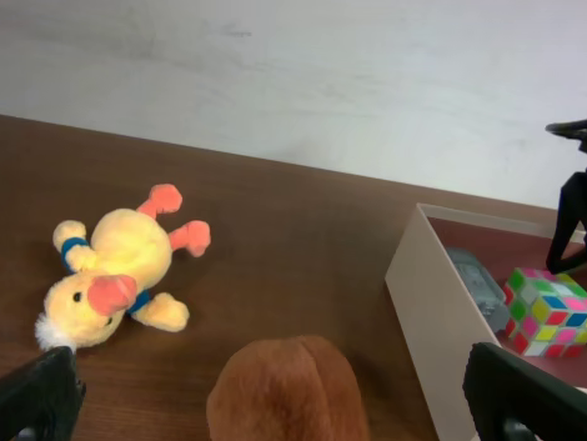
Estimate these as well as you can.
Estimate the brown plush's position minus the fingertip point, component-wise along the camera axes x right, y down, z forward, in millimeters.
[5, 49, 92]
